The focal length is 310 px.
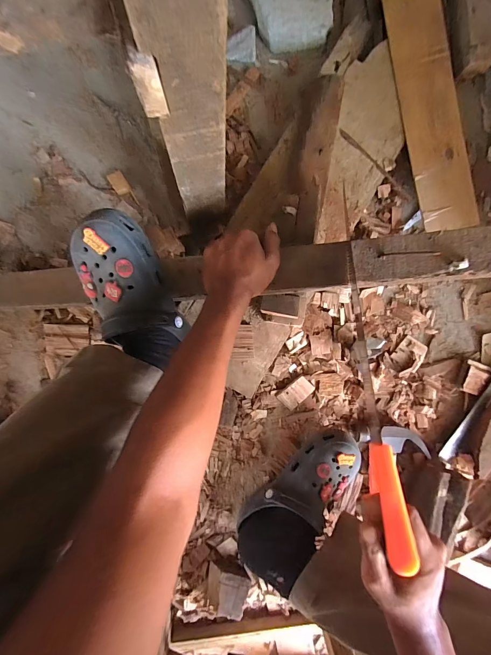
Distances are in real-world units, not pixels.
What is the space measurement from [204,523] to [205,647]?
0.21 m

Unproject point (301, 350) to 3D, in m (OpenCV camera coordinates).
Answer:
(0.099, 0.042, 0.546)

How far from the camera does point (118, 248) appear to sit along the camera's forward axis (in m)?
0.37

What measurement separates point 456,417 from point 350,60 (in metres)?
0.66

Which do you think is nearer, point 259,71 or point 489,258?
point 489,258

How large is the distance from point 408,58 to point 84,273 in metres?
0.62

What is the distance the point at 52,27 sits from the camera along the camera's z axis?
0.21 metres

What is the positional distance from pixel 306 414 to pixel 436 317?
0.30 meters

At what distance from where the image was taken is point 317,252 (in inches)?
15.81

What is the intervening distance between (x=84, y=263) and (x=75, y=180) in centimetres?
25.1

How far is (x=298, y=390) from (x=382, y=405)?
0.16 metres

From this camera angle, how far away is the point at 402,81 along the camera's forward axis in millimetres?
521

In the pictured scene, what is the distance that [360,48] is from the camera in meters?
0.53

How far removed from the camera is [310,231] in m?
0.45

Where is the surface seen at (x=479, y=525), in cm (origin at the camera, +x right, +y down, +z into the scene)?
(43.1, 36.5, 56.7)

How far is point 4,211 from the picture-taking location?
53.9 centimetres

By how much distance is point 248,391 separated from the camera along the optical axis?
1.747 ft

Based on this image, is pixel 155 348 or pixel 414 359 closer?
pixel 155 348

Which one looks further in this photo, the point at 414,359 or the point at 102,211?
the point at 414,359

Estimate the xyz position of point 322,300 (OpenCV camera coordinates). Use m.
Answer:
(0.135, -0.047, 0.538)

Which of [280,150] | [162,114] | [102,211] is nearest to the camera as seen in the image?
[162,114]

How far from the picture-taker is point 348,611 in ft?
1.29

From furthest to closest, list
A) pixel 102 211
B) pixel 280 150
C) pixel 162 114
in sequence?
1. pixel 280 150
2. pixel 102 211
3. pixel 162 114
